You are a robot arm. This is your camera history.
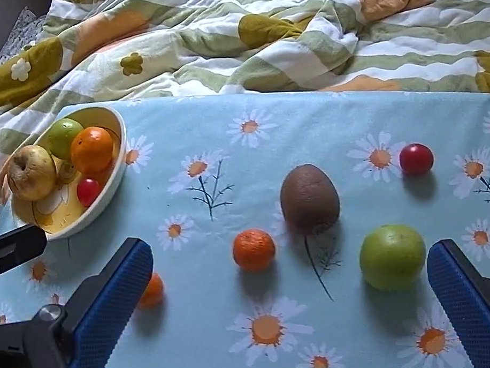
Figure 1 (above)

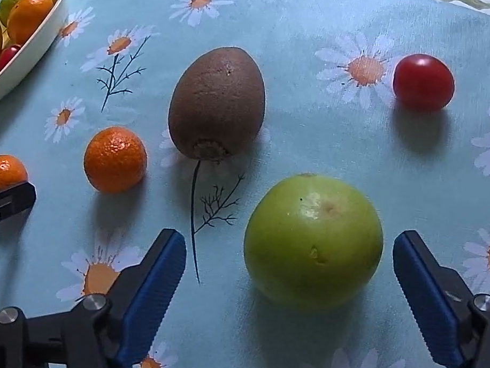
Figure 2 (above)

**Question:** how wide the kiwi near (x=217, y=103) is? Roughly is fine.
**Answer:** Around 5 centimetres, I'd say.

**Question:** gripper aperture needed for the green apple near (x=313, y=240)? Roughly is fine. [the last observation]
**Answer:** Around 5 centimetres, I'd say.

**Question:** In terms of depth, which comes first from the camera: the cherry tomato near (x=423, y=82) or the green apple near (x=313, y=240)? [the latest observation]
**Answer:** It looks like the green apple is nearer.

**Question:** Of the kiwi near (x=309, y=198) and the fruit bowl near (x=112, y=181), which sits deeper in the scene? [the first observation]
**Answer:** That's the fruit bowl.

